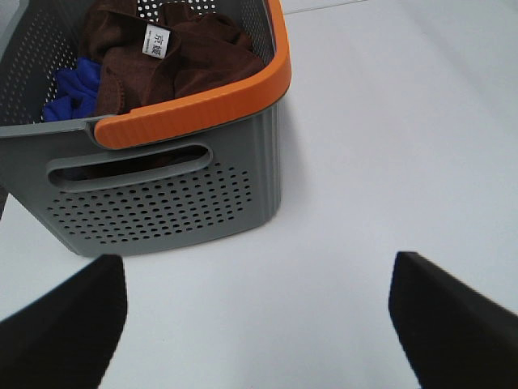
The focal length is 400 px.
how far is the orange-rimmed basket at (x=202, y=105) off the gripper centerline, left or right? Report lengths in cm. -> 3 centimeters left
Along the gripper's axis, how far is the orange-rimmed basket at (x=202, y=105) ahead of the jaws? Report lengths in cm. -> 16 centimeters
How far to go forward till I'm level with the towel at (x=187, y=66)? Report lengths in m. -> 0.38 meters
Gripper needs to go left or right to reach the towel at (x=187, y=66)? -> Left
